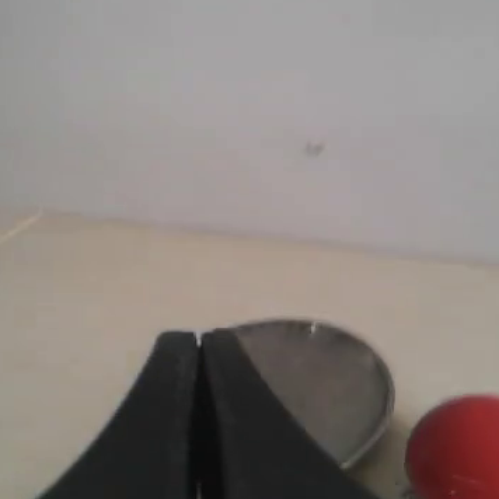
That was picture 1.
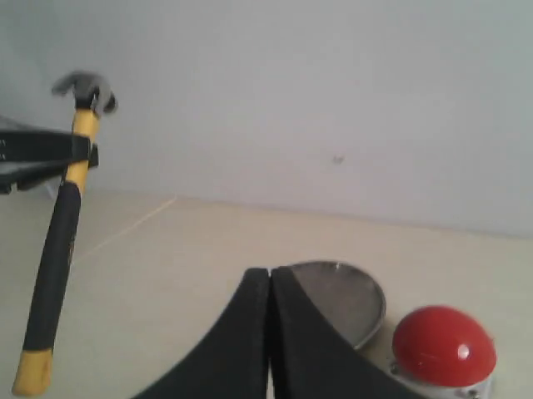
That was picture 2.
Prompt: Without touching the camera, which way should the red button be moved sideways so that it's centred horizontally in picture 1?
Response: left

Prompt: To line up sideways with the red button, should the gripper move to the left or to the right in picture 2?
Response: right

